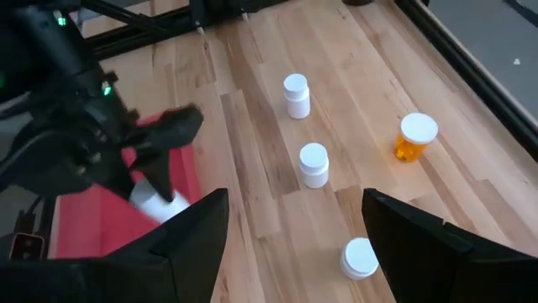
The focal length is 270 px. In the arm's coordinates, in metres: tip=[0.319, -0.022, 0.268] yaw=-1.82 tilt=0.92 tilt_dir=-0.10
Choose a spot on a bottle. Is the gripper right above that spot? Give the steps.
Bottle: pixel (296, 83)
Where the gripper would land: (325, 279)
Gap right in the image ≈ -0.015 m
Gap up in the image ≈ 0.263 m
Image right, in the arm's axes = (cos(yaw), sin(yaw)) = (cos(-1.82), sin(-1.82)) = (-0.247, -0.969)
Image up, in the arm's axes = (-sin(yaw), cos(yaw)) = (0.969, -0.247)
Move = gap right × image right + gap up × image up = -0.015 × (-0.247, -0.969) + 0.263 × (0.969, -0.247) = (0.259, -0.050) m
Target = tip + move = (0.319, -0.022) + (0.259, -0.050) = (0.578, -0.072) m
Length of the move = √(0.259² + (-0.050)²) = 0.264 m
Lined up (within 0.02 m)? 0.264 ≥ 0.02, so no
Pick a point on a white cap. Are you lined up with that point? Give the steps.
White cap: pixel (419, 127)
Where the gripper would land: (325, 279)
Gap right in the image ≈ 0.139 m
Gap up in the image ≈ 0.169 m
Image right, in the arm's axes = (cos(yaw), sin(yaw)) = (cos(-1.82), sin(-1.82)) = (-0.247, -0.969)
Image up, in the arm's axes = (-sin(yaw), cos(yaw)) = (0.969, -0.247)
Move = gap right × image right + gap up × image up = 0.139 × (-0.247, -0.969) + 0.169 × (0.969, -0.247) = (0.129, -0.176) m
Target = tip + move = (0.319, -0.022) + (0.129, -0.176) = (0.448, -0.198) m
Length of the move = √(0.129² + (-0.176)²) = 0.218 m
Lined up (within 0.02 m)? 0.218 ≥ 0.02, so no
